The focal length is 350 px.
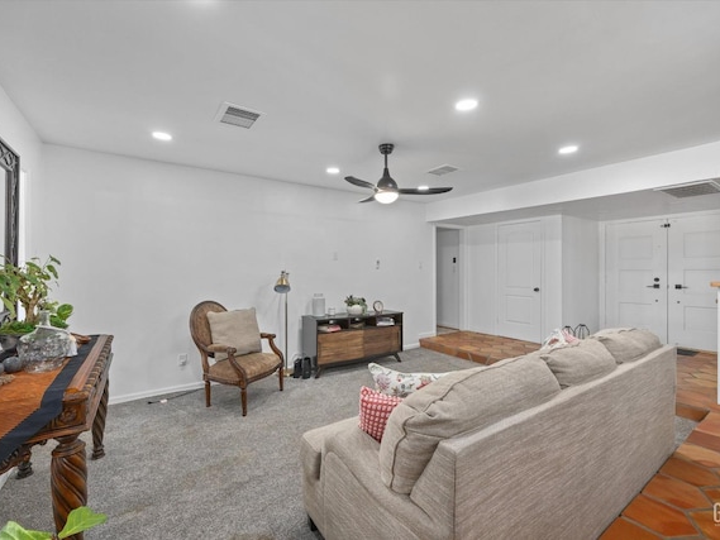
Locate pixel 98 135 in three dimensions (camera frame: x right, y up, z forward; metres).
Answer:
(-2.33, 1.19, 3.10)

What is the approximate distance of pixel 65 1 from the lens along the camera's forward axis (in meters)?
1.59

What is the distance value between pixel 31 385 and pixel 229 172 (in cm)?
316

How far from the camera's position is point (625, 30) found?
177cm

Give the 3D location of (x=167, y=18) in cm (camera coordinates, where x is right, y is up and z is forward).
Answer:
(-93, 121, 168)

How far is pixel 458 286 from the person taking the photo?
22.6 feet

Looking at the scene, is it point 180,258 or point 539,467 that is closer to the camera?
point 539,467

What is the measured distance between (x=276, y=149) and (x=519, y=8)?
240 centimetres

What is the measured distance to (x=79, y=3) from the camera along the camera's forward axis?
1594 millimetres

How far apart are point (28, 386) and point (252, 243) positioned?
2980 mm

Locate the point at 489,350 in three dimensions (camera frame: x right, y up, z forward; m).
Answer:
(1.86, -1.17, 5.07)

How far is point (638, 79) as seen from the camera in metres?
2.21

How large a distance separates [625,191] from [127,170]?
5.30m

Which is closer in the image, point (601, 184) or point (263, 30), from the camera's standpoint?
point (263, 30)

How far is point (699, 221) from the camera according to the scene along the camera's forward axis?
5.02 m

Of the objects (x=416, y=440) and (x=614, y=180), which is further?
(x=614, y=180)

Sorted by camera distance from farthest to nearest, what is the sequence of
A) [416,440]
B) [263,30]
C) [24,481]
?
[24,481]
[263,30]
[416,440]

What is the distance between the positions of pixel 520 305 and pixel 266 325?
407 cm

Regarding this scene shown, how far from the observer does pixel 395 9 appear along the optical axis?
5.35 ft

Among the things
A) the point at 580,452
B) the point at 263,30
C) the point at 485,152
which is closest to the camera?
the point at 580,452

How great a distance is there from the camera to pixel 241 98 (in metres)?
2.45

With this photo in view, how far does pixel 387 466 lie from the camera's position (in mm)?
1238

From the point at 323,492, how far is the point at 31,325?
5.94 feet
